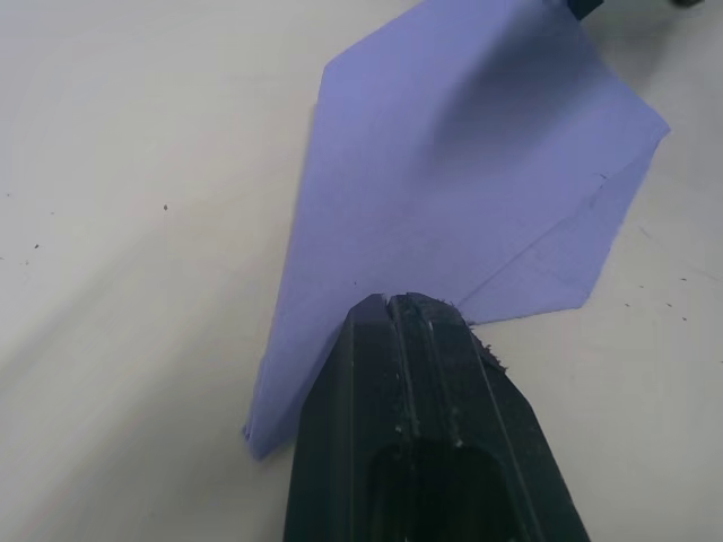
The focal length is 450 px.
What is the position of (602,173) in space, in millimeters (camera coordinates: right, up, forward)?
(65, 26, 119)

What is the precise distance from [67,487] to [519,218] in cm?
11.0

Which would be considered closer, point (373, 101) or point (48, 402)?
point (48, 402)

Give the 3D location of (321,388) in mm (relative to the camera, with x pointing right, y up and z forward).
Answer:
(-7, -20, 73)

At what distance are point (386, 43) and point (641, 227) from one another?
88 mm

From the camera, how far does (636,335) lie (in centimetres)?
10.6

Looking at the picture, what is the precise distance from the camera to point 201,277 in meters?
0.099

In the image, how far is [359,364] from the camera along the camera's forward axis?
0.213ft

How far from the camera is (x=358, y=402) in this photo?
0.195 ft

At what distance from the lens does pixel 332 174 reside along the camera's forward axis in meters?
0.108

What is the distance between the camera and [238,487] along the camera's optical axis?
7.9 cm

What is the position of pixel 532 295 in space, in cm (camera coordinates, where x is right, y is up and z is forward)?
(3.9, -0.6, 10.1)

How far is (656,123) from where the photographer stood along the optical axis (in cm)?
13.3

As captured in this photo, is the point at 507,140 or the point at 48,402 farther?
the point at 507,140

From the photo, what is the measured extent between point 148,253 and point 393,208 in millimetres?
59

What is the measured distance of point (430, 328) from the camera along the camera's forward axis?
0.071 meters

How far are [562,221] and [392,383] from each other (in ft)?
0.237

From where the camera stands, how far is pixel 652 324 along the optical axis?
11.0 centimetres

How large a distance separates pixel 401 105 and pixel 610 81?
6.8 centimetres

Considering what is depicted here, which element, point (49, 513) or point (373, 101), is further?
point (373, 101)
